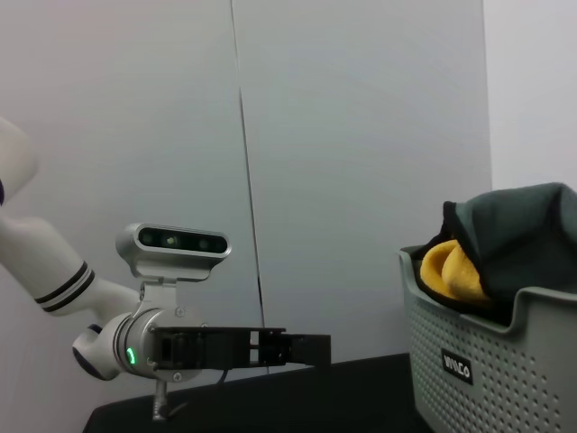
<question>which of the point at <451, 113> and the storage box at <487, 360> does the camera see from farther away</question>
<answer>The point at <451, 113>.</answer>
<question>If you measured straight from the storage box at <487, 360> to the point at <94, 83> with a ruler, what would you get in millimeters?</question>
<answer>630 mm.</answer>
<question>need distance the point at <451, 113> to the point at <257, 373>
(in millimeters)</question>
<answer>506 mm.</answer>
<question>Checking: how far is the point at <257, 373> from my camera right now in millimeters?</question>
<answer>833 mm.</answer>
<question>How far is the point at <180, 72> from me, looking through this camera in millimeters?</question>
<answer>799 mm.</answer>
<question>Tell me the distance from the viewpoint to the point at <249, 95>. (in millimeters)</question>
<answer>818 mm.</answer>
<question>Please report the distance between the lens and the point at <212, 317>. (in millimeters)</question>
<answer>829 mm.</answer>
